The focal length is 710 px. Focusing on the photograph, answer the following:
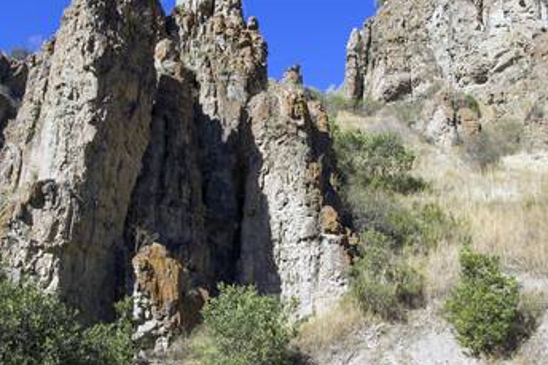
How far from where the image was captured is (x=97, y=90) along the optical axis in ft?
45.1

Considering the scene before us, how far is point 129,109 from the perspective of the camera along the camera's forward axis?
47.6 ft

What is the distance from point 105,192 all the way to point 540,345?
8325 mm

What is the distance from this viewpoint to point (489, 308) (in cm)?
1221

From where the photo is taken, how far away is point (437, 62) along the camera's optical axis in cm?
3808

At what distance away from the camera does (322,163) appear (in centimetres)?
1707

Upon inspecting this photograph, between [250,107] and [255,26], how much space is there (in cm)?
491

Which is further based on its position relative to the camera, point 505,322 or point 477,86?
point 477,86

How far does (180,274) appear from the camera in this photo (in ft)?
43.9

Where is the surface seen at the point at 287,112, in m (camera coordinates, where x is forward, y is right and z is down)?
(16.71, 0.32, -1.67)

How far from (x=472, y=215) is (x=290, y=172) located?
5.14m

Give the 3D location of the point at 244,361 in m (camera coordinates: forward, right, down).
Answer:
(11.39, -0.47, 2.85)

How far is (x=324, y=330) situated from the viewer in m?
13.4

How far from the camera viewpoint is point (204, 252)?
15159 mm

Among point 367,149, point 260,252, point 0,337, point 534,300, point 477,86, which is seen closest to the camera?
point 0,337

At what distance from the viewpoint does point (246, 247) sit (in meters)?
15.8

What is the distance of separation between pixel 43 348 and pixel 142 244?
10.7 feet

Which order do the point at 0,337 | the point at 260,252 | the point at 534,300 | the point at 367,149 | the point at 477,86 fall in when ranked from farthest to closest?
the point at 477,86, the point at 367,149, the point at 260,252, the point at 534,300, the point at 0,337

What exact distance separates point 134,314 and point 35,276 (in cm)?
187

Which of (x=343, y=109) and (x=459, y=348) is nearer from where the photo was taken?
(x=459, y=348)

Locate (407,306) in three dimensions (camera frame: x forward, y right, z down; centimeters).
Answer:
(1373, 255, 238)

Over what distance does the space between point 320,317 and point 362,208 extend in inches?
159
